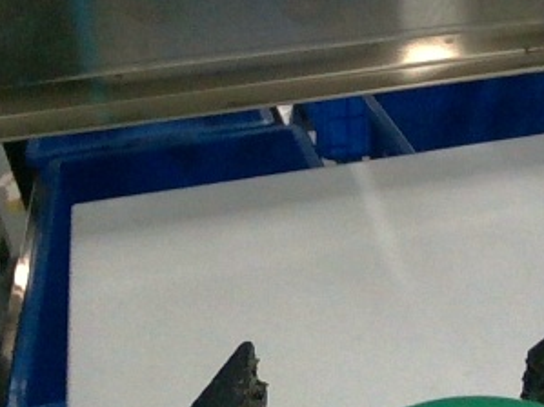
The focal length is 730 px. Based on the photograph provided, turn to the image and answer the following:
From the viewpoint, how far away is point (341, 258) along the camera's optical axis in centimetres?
44.7

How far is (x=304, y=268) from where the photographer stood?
17.37 inches

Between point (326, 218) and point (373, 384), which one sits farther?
point (326, 218)

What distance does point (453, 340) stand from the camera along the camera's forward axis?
0.394 m

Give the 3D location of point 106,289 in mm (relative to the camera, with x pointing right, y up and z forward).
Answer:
(-97, -50, 437)

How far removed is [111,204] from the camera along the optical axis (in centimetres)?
50.0

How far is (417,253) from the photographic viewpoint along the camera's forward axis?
447 millimetres

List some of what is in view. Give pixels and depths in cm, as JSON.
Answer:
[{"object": "steel shelf rail", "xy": [281, 8], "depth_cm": 38.0}]

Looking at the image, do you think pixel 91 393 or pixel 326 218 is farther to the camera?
pixel 326 218

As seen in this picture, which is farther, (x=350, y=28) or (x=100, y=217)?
(x=100, y=217)

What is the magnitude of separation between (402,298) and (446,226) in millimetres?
72

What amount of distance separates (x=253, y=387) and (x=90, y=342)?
34.3 centimetres

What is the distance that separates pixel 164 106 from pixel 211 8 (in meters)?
0.066

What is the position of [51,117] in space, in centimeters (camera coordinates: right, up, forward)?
(-11.8, 4.7, 40.2)

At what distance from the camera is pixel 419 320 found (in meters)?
0.407

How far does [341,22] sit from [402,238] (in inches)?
5.70

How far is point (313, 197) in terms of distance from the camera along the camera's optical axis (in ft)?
1.623

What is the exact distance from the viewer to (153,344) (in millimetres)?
403
